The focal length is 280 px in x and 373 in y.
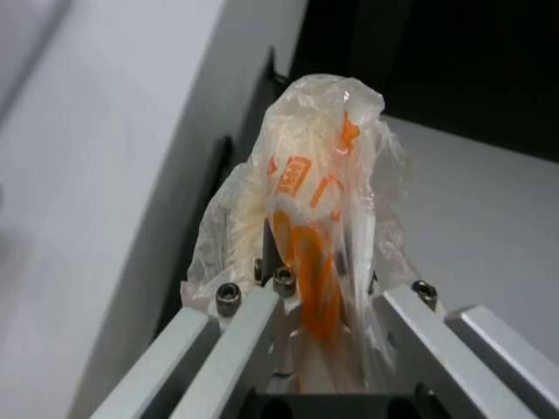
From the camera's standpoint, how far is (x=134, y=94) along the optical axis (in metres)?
0.844

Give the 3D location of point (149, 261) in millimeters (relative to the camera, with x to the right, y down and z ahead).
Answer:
(-372, 109, 792)

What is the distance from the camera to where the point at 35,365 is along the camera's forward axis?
2.168ft

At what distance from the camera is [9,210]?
0.776m

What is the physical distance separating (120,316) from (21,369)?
21.8 centimetres

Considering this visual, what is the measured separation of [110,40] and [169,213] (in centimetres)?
42.2

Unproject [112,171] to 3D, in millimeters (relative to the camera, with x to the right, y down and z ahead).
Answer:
(-472, -79, 782)

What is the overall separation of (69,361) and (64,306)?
10.2cm

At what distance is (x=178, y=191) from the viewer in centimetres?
85.9

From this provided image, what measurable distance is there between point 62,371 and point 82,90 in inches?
23.46

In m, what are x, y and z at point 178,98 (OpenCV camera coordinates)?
(-0.299, -0.241, 0.818)

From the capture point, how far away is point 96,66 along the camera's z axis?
0.826 m

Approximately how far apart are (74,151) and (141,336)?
1.461 ft

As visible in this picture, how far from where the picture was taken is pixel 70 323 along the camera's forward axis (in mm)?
683

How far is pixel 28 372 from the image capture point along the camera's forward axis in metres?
0.658

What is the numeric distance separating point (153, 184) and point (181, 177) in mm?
110

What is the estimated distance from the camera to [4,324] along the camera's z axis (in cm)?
69.1

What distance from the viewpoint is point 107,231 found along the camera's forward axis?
73.6 cm
